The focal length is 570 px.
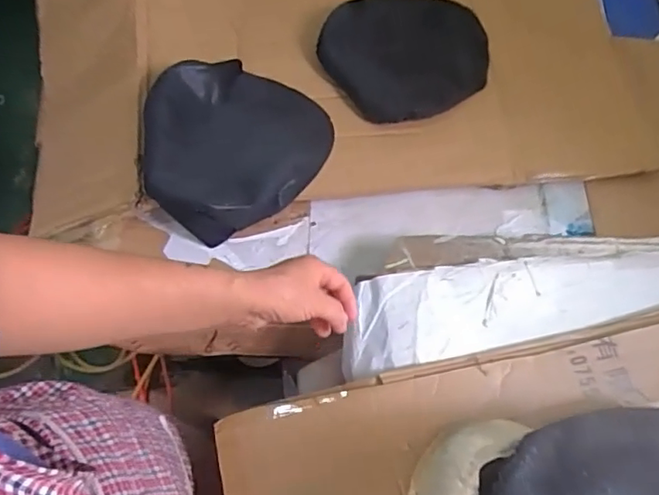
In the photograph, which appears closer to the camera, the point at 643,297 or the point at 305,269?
the point at 305,269

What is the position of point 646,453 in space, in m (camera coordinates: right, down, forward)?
(0.275, 0.179, 0.495)

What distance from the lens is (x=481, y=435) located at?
1.915 feet

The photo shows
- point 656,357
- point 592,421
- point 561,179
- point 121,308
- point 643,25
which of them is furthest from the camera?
point 643,25

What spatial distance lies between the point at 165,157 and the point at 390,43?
0.403 m

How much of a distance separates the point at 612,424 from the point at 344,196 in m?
0.472

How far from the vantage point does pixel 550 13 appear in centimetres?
100.2

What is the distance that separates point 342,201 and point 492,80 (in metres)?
0.318

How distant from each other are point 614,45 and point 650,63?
6.8cm

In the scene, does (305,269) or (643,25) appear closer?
(305,269)

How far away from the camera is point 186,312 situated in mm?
470

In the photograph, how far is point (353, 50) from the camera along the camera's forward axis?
0.886 m

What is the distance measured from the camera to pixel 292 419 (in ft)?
2.091

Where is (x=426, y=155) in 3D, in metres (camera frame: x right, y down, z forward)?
(0.148, -0.139, 0.868)

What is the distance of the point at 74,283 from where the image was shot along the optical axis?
0.424 m

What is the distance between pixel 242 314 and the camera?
494 millimetres

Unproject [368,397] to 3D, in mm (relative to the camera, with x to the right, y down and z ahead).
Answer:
(44, 167, 638)

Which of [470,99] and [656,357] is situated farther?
[470,99]

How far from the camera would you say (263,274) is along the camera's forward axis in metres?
0.500

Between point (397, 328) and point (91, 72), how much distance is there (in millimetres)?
694

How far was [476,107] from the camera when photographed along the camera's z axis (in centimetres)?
89.1

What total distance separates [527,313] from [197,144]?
47.7 centimetres

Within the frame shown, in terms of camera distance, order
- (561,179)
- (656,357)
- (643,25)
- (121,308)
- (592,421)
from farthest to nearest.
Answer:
(643,25) > (561,179) > (656,357) > (592,421) > (121,308)
